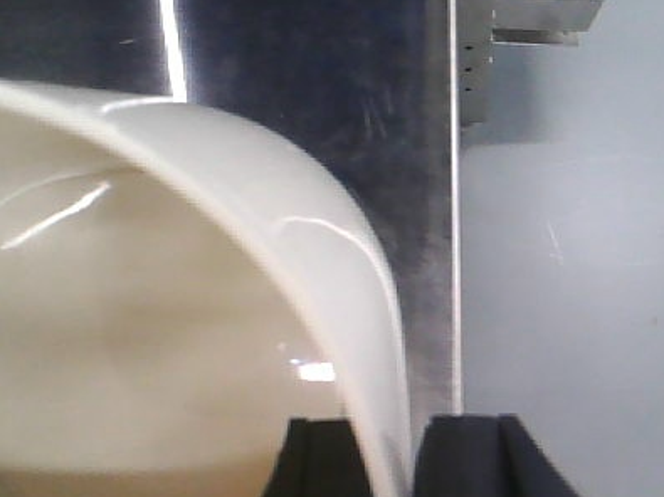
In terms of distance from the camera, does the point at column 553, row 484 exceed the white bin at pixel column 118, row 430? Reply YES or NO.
NO
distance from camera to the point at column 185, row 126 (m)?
0.125 m
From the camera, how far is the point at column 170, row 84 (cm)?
30.3 cm
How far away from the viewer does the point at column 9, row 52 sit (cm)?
33.7 cm
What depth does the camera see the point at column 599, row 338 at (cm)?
102.2 cm
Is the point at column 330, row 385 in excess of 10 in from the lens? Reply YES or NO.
NO
